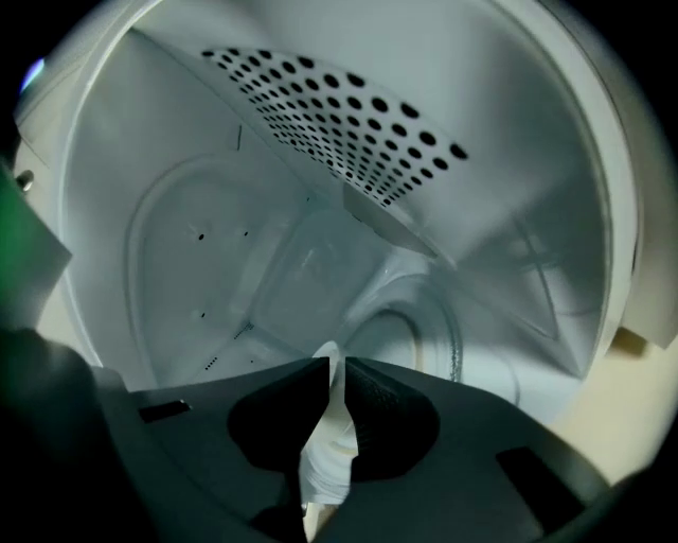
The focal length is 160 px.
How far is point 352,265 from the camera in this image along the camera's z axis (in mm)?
276

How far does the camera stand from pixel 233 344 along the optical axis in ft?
0.841

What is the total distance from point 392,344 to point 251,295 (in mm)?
240

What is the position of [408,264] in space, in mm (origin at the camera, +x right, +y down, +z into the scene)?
(102, -16, 215)

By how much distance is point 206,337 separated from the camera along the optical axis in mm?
182

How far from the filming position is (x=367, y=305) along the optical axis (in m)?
0.266

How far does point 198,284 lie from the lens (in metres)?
0.146

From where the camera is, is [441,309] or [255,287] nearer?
[441,309]

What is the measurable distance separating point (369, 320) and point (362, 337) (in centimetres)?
2.7

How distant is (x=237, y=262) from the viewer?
0.639 feet

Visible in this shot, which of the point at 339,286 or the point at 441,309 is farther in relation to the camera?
the point at 339,286

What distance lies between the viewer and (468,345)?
8.5 cm

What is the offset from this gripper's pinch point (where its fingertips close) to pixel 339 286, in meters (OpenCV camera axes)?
(0.013, -0.033, 0.182)

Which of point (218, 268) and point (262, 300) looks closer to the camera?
point (218, 268)

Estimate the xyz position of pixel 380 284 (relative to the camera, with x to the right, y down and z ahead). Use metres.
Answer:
(0.075, 0.015, 0.265)

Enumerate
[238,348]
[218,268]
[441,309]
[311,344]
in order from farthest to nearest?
[311,344] → [238,348] → [218,268] → [441,309]

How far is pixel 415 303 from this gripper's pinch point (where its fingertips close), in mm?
111

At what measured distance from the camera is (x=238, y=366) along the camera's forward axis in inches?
9.23

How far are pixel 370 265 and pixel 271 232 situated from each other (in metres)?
0.168

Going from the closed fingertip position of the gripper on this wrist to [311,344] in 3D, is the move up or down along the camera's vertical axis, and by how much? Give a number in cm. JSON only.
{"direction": "down", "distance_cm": 9.0}

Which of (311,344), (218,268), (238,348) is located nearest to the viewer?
(218,268)

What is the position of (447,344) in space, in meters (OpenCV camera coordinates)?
(0.082, 0.051, 0.099)

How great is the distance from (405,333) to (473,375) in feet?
0.274

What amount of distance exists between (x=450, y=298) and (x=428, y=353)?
0.162 ft

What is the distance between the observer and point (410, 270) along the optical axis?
205mm

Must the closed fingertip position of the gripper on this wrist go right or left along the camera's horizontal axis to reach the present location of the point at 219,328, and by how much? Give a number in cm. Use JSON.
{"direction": "left", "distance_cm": 17.7}

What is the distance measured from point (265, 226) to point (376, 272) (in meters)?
0.192
